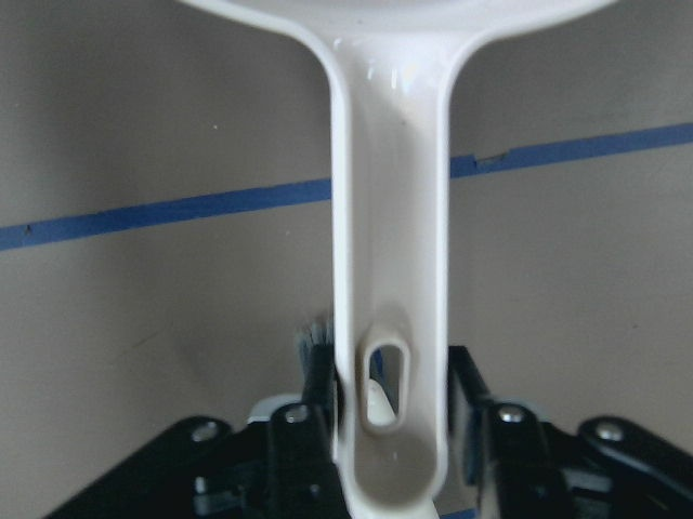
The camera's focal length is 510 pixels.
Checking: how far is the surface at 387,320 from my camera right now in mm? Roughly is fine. Roughly 158 millimeters.
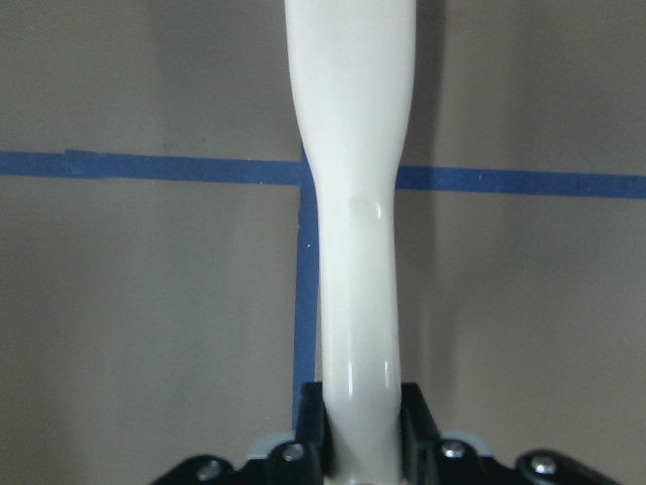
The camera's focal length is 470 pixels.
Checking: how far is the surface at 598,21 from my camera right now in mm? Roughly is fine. Roughly 188 millimeters.
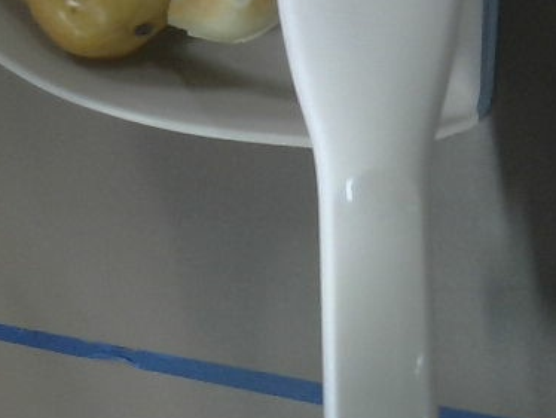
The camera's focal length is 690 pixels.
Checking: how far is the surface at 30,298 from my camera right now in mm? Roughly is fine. Roughly 324 millimeters.
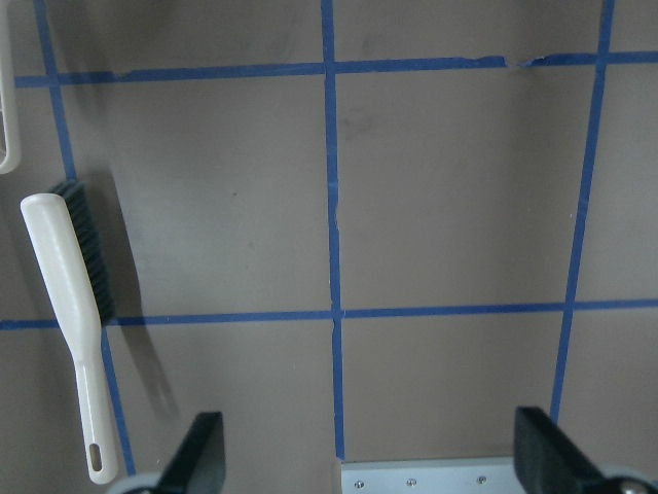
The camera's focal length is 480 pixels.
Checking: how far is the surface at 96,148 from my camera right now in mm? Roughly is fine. Roughly 439 millimeters.
